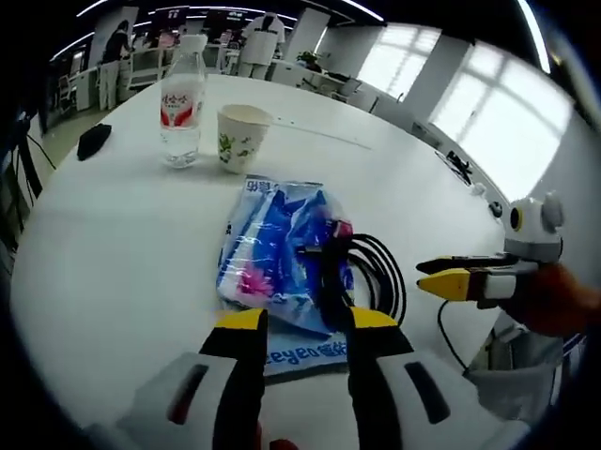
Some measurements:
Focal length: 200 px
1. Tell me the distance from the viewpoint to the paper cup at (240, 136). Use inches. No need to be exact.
About 8 in
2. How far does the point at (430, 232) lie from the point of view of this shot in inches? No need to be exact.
About 14 in
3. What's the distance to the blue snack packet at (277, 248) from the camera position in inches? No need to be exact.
About 7 in
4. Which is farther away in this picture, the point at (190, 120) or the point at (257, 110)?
The point at (257, 110)
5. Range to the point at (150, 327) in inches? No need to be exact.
About 4 in
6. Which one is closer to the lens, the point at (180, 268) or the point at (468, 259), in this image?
The point at (180, 268)
